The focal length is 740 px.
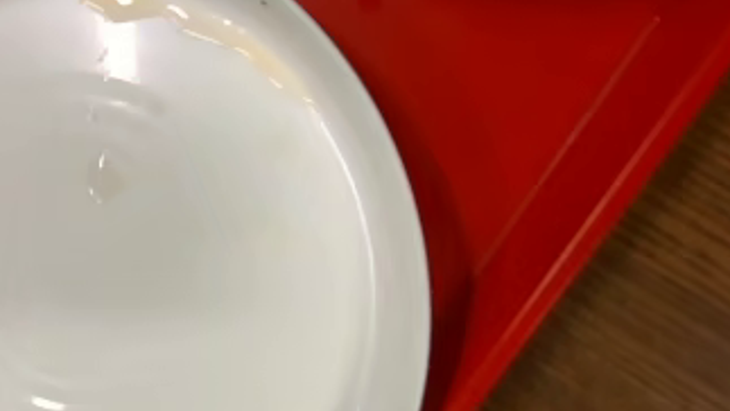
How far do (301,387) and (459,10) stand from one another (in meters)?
0.096

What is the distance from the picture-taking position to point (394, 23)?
173mm

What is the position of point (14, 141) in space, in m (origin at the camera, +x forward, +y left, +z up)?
(0.181, 0.089, 0.016)

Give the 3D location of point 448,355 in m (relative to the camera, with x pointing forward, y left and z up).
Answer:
(0.171, -0.019, -0.035)

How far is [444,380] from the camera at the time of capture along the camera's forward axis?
0.168m

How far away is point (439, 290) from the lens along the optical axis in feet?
0.572

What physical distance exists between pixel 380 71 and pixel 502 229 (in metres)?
0.047

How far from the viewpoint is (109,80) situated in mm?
177

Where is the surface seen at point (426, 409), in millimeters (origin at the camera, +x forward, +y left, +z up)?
(168, -14, -47)

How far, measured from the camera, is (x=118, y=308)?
0.180m

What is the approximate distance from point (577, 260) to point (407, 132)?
0.048 meters

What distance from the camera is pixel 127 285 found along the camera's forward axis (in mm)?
180

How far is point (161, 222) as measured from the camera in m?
0.178

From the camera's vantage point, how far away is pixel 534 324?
15.8cm

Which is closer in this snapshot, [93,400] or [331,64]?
[331,64]

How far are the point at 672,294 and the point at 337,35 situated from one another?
9.8cm

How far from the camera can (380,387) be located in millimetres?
167

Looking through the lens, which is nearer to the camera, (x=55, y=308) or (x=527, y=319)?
(x=527, y=319)

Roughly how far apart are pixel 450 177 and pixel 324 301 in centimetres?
4.2

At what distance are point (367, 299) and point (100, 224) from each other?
2.74 inches
